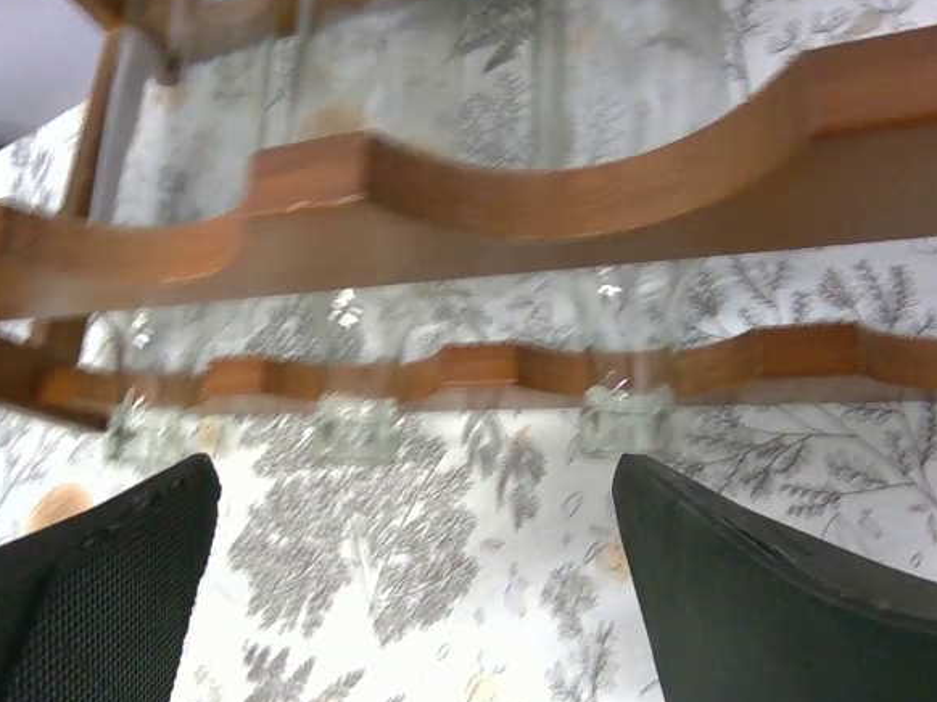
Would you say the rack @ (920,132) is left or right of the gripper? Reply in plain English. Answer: The side of the gripper that the rack @ (920,132) is on is the right.
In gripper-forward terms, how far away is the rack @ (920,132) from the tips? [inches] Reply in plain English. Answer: Only counting the approach direction, the rack @ (920,132) is forward of the fingertip plane by 0.3 inches.
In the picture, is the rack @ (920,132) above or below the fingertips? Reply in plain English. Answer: The rack @ (920,132) appears above the fingertips in the picture.
